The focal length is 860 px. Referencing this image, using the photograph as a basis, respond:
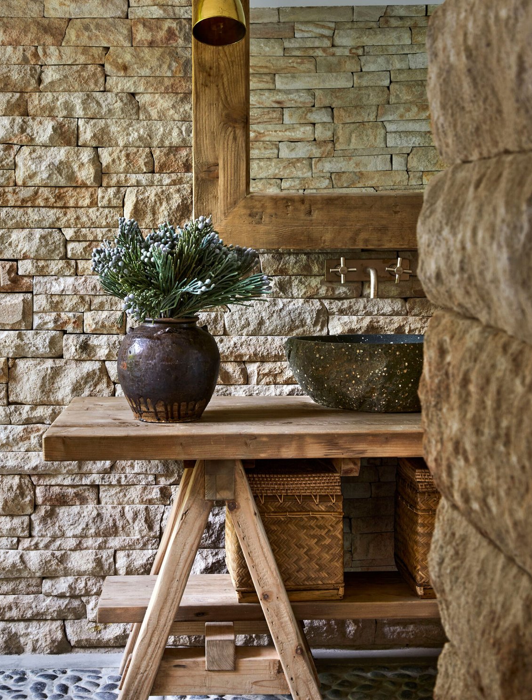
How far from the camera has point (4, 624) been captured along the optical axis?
2425 millimetres

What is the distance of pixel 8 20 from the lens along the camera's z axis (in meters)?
2.34

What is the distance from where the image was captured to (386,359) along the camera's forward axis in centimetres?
196

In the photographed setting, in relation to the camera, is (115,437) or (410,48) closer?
(115,437)

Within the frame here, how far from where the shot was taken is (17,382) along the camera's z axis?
2.42m

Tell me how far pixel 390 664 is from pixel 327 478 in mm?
768

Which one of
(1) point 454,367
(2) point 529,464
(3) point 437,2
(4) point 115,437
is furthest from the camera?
(3) point 437,2

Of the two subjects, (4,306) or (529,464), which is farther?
(4,306)

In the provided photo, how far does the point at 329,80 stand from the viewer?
7.67ft

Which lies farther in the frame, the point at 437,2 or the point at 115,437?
the point at 437,2

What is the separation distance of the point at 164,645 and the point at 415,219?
128 centimetres

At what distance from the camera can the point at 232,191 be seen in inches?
92.5

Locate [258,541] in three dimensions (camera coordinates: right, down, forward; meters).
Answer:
(-0.02, 0.44, 1.97)

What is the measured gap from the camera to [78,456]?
182 centimetres

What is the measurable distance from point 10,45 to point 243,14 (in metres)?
0.67

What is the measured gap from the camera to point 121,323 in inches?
95.8

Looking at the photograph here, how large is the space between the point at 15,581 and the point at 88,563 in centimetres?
21

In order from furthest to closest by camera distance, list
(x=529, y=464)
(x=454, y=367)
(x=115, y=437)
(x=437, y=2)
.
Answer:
1. (x=437, y=2)
2. (x=115, y=437)
3. (x=454, y=367)
4. (x=529, y=464)

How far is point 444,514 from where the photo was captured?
3.26 feet

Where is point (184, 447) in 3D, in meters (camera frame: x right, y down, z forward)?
(-0.18, 0.21, 1.85)

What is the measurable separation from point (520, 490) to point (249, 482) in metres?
1.34

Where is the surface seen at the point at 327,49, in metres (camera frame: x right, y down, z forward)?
(0.17, -0.82, 2.33)

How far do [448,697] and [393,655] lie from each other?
1.65 m
